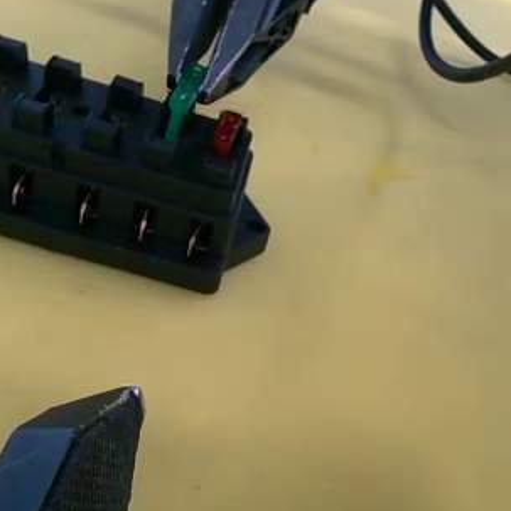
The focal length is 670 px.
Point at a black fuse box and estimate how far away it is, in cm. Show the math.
Pixel: (0, 142)
Opposite edges: (49, 248), (97, 83)
Size in the image = sqrt((97 - 49)^2 + (248 - 83)^2) = 172 px
Actual size: about 4.7 cm
Depth = focal length * actual size / size in the image = 670 * 4.7 / 172 = 18.3 cm
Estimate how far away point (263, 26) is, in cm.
17.2
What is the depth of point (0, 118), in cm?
16.5
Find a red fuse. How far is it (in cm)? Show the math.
Pixel: (231, 122)
Opposite edges: (220, 158), (235, 113)
Size in the image = sqrt((235 - 220)^2 + (158 - 113)^2) = 47 px
Actual size: about 1.2 cm
Depth = focal length * actual size / size in the image = 670 * 1.2 / 47 = 17.1 cm
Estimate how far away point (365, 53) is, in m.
0.313
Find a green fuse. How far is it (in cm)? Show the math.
Pixel: (184, 100)
Opposite edges: (165, 134), (200, 65)
Size in the image = sqrt((200 - 165)^2 + (134 - 65)^2) = 77 px
Actual size: about 1.9 cm
Depth = focal length * actual size / size in the image = 670 * 1.9 / 77 = 16.5 cm
